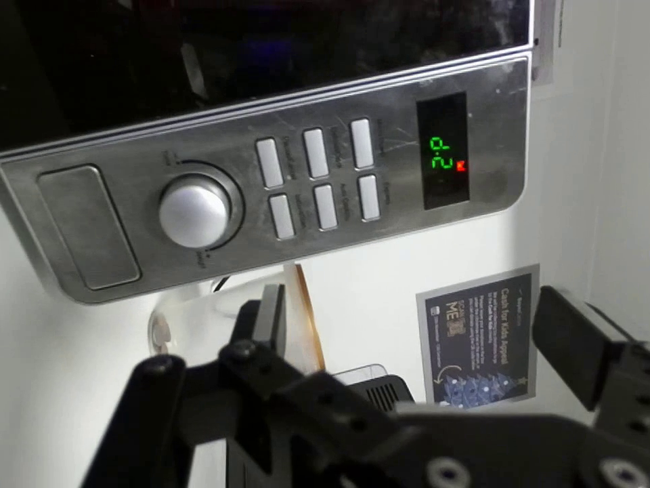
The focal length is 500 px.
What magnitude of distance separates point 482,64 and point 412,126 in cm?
4.1

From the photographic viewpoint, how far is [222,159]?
0.224 m

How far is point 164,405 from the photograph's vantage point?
0.094 meters

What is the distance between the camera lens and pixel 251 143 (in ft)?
0.731

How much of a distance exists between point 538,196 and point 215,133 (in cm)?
72.1

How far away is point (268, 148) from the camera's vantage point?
0.224 meters

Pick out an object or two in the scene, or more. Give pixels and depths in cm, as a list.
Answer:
- lit display [445,149]: 23.8 cm
- dark poster [477,338]: 95.4 cm
- round knob [194,211]: 22.0 cm

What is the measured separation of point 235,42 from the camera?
20.5 cm

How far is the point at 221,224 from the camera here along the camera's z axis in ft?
0.734

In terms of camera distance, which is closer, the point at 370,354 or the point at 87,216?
the point at 87,216

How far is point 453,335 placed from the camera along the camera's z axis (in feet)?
3.096

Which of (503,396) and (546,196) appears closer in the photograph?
(546,196)

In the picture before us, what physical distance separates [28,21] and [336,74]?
122 mm

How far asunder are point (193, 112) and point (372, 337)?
760 millimetres

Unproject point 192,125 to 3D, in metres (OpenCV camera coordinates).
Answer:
(-0.058, -0.052, 0.216)

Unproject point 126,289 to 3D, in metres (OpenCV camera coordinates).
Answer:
(-0.097, 0.022, 0.244)

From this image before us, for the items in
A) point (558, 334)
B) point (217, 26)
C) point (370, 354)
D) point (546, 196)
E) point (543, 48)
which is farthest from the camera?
point (370, 354)

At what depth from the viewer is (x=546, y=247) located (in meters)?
0.866
